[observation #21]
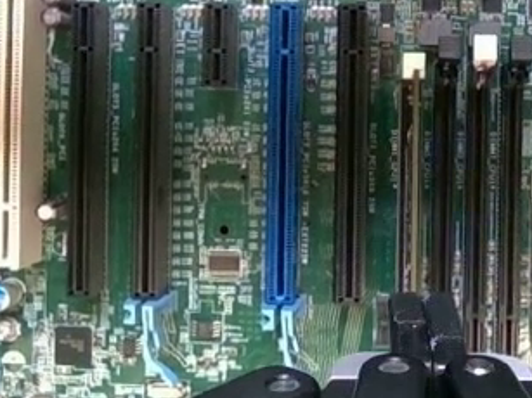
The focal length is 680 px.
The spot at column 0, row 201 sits 21 cm from the camera.
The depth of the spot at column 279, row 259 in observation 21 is 21 cm.
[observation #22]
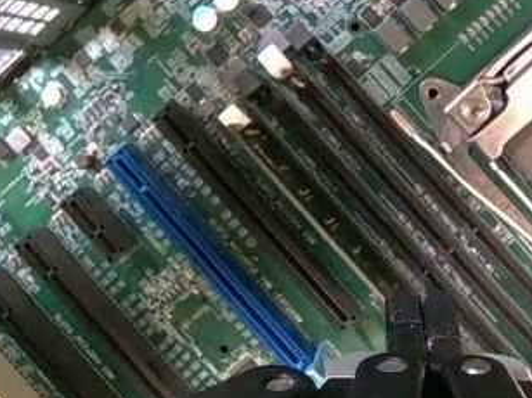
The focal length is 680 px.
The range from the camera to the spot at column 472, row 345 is 21 cm.
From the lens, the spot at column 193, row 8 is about 22 cm away.
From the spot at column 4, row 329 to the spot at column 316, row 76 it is 13 cm.
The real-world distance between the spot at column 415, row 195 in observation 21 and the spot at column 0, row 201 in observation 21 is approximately 12 cm.
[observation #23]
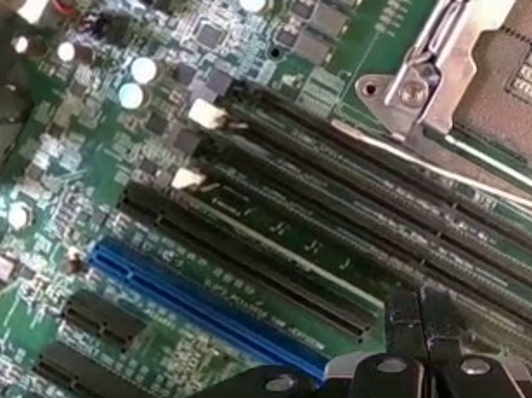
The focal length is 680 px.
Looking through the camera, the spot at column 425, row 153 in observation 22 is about 21 cm away.
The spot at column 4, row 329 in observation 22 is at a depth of 25 cm.
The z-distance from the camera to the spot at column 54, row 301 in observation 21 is 23 cm.
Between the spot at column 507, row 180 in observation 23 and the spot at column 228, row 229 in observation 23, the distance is 9 cm.
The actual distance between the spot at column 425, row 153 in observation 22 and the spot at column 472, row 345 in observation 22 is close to 6 cm.
